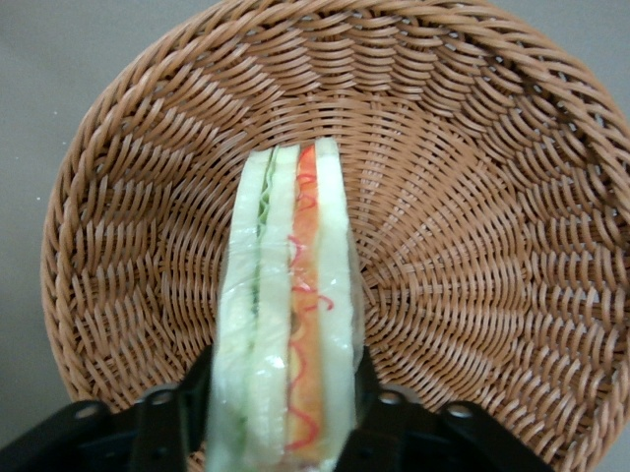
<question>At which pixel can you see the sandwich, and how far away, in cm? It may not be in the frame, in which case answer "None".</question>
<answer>[289, 324], 13.7 centimetres</answer>
